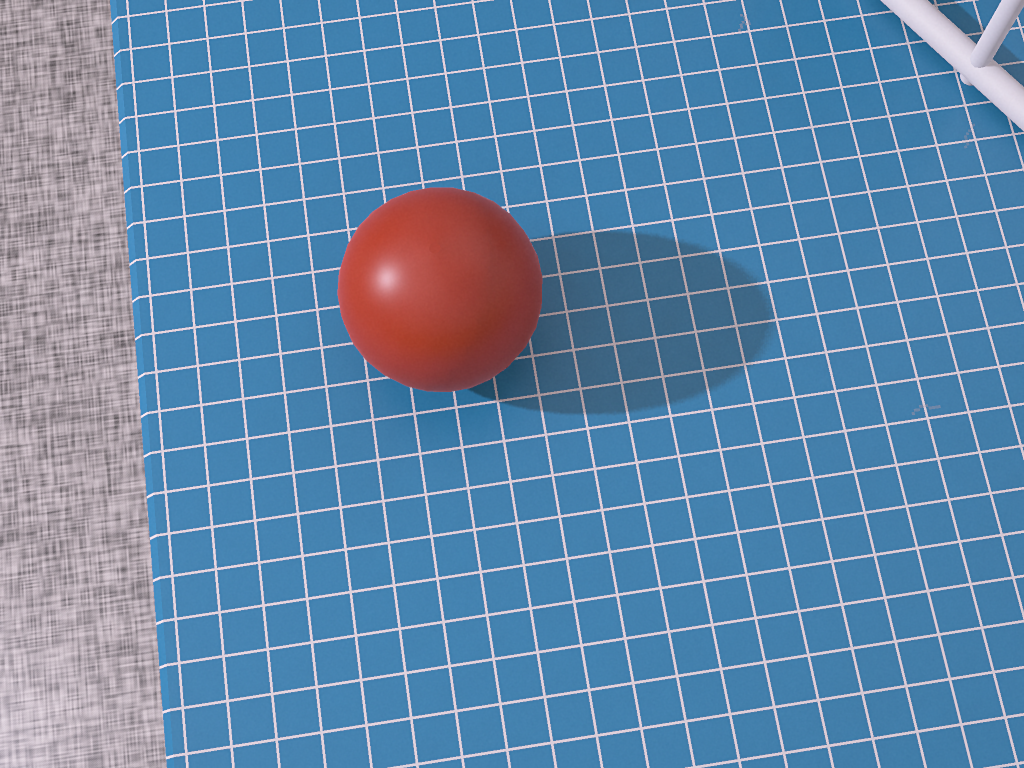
Give an estimate of the distance between the ball near (440, 289) and pixel (1017, 745). I need it in centimeters. Leave out the unit.
14.9
How far does the camera sit from the ball near (440, 289), in centimeters? Leave out the unit.
27.2
Depth estimate for pixel (18, 430), please. I need it in centimeters. Leave out the unit.
120.1
If I drew a straight line from pixel (18, 430) to pixel (481, 543), how long would it be, in centimeters? Leave out the unit.
99.5
Quick one: how much further out is pixel (206, 285) than pixel (465, 313), in centimeters? Leave out the unit.
4.4
Camera-to-pixel (481, 543) range, in centimeters? Leave out the unit.
29.8
